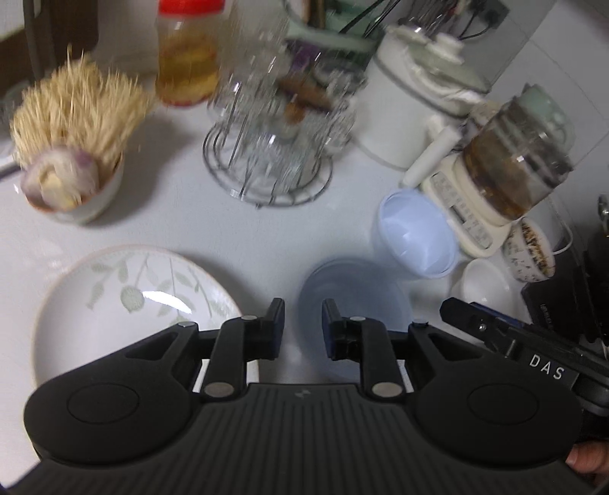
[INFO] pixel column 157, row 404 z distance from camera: 0.050 m
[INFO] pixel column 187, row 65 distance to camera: 0.313 m
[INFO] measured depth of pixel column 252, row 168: 0.269 m
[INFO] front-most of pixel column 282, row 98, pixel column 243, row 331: Pixel column 243, row 331
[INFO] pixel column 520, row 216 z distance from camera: 0.374 m
